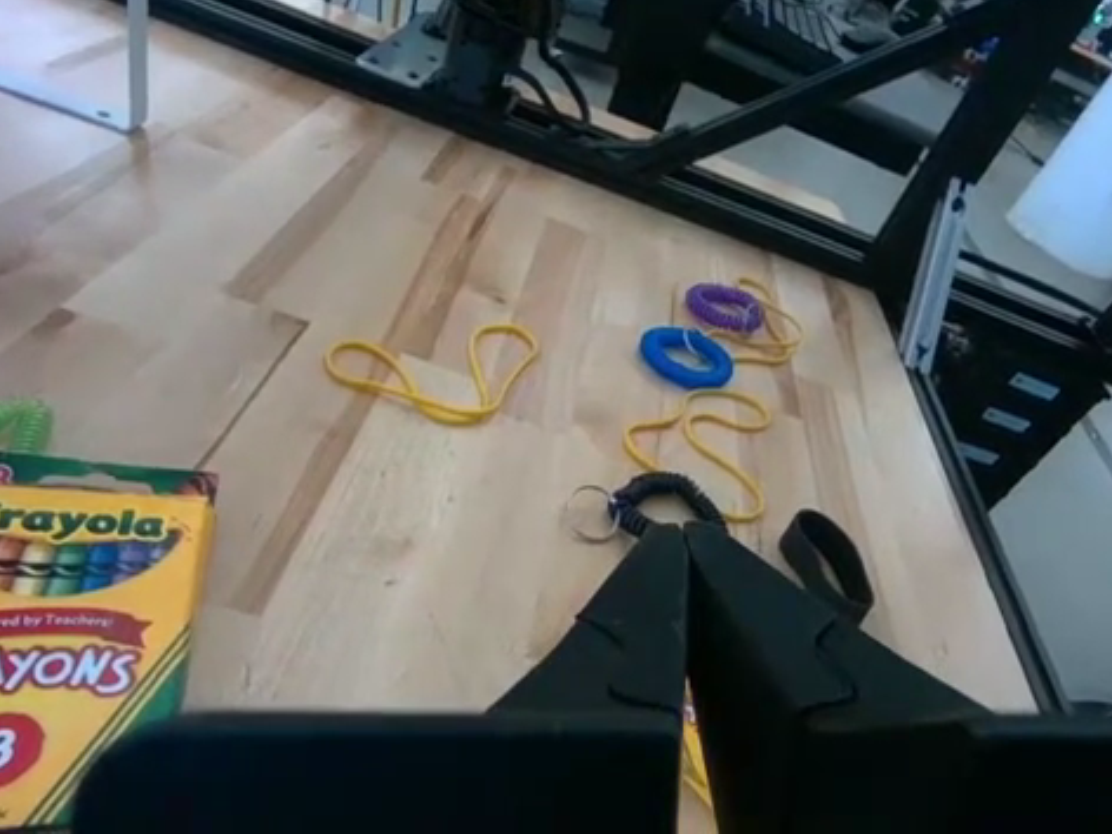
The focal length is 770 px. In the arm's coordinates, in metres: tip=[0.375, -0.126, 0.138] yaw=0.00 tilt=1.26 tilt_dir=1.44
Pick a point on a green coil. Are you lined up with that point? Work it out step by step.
Green coil: pixel (20, 413)
Going straight down, the gripper lands: below the picture
Offset right in the picture ≈ -0.174 m
Offset up in the picture ≈ 0.131 m
Picture right, in the arm's axes = (cos(yaw), sin(yaw)) = (cos(0.00), sin(0.00)) = (1.000, 0.000)
Picture up, in the arm's axes = (-sin(yaw), cos(yaw)) = (0.000, 1.000)
Move = offset right × picture right + offset up × picture up = -0.174 × (1.000, 0.000) + 0.131 × (0.000, 1.000) = (-0.174, 0.131) m
New position = tip + move = (0.375, -0.126) + (-0.174, 0.131) = (0.201, 0.005) m
Length of the move = √((-0.174)² + 0.131²) = 0.218 m
Lined up (within 0.02 m)? 0.218 ≥ 0.02, so no
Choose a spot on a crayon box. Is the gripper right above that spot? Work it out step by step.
Crayon box: pixel (24, 649)
Going straight down, the gripper lands: below the picture
Offset right in the picture ≈ -0.123 m
Offset up in the picture ≈ 0.043 m
Picture right, in the arm's axes = (cos(yaw), sin(yaw)) = (cos(0.00), sin(0.00)) = (1.000, 0.000)
Picture up, in the arm's axes = (-sin(yaw), cos(yaw)) = (0.000, 1.000)
Move = offset right × picture right + offset up × picture up = -0.123 × (1.000, 0.000) + 0.043 × (0.000, 1.000) = (-0.123, 0.043) m
New position = tip + move = (0.375, -0.126) + (-0.123, 0.043) = (0.252, -0.083) m
Length of the move = √((-0.123)² + 0.043²) = 0.130 m
Lined up (within 0.02 m)? 0.130 ≥ 0.02, so no
